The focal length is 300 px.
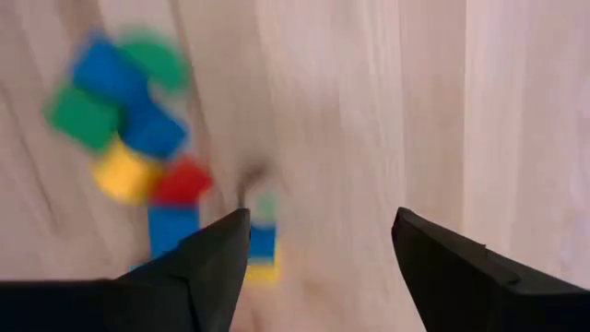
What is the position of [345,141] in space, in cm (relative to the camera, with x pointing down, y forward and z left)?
(-1.9, 22.2, -3.8)

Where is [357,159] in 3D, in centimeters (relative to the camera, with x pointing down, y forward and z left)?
(-0.6, 22.7, -4.8)

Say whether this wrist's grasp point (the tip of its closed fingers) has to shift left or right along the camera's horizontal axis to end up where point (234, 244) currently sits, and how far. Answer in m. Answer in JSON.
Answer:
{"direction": "left", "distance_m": 0.027}

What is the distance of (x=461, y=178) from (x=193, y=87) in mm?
216

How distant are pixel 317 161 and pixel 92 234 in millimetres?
177

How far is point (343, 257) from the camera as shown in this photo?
24.8cm

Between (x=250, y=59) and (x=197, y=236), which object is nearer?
(x=197, y=236)

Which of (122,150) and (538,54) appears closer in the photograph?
(122,150)

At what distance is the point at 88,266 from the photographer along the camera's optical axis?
8.99 inches

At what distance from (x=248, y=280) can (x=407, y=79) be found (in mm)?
200

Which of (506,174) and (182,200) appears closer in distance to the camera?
(182,200)

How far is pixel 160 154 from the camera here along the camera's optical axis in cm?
20.1

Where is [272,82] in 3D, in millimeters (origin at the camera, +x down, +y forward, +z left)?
(-59, 207, 15)

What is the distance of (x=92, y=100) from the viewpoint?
7.06 inches

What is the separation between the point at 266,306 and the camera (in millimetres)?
252

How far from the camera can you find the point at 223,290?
0.077 metres

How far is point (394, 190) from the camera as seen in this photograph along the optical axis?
0.236 meters

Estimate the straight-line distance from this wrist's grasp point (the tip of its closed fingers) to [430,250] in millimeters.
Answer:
39

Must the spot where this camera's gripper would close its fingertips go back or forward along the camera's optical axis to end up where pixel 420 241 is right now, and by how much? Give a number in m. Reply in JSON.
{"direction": "back", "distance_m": 0.024}

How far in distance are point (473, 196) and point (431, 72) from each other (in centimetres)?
10.9

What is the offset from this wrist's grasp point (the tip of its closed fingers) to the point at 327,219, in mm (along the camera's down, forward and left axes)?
(23, 128, -16)

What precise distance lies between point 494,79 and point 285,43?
15.8 cm

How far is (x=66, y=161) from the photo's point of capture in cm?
20.7

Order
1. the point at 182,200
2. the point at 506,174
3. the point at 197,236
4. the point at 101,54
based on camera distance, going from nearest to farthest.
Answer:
the point at 197,236 → the point at 101,54 → the point at 182,200 → the point at 506,174

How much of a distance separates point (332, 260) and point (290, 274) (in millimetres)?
36

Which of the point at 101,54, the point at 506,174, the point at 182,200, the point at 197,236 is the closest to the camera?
the point at 197,236

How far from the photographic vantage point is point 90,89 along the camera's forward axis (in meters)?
0.179
